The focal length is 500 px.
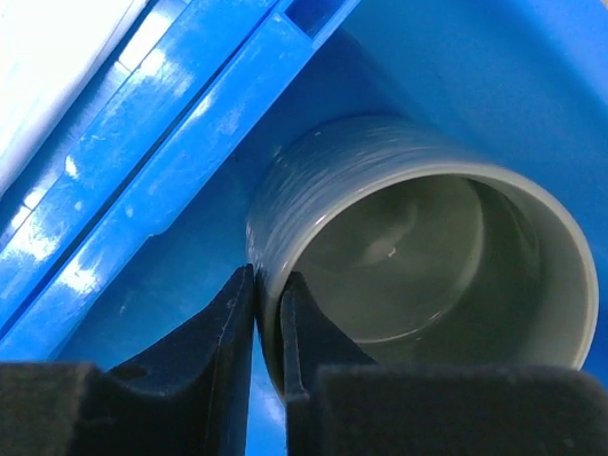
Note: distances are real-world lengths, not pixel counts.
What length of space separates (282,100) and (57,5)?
0.281 ft

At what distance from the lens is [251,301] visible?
13.0cm

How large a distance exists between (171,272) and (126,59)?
0.088 m

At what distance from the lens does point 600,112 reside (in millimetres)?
102

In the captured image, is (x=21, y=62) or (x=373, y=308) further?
(x=373, y=308)

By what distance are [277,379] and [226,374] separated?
1.99 inches

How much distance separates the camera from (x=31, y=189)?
19.2 centimetres

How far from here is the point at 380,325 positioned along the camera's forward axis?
0.636 ft

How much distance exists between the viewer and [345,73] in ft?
0.643

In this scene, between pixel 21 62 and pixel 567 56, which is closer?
pixel 567 56

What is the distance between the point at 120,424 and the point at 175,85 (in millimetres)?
63

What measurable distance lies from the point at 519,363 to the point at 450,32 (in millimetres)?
100

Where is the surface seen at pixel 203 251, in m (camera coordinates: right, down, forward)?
(-0.043, 0.010, 0.211)

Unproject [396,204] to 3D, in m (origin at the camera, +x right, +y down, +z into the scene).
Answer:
(0.037, -0.009, 0.198)

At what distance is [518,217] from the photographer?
0.153 metres

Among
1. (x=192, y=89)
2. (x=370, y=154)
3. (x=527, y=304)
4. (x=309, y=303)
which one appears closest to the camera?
(x=192, y=89)

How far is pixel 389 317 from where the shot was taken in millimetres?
194

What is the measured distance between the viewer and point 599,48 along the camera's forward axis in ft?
0.312

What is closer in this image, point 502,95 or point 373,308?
point 502,95

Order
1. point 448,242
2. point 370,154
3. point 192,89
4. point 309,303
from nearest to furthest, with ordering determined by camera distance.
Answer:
point 192,89
point 309,303
point 370,154
point 448,242

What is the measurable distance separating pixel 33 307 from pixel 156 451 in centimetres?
5.7

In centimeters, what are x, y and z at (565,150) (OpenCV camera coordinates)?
(6.6, -2.0, 12.7)

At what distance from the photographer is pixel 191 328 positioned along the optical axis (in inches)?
3.79
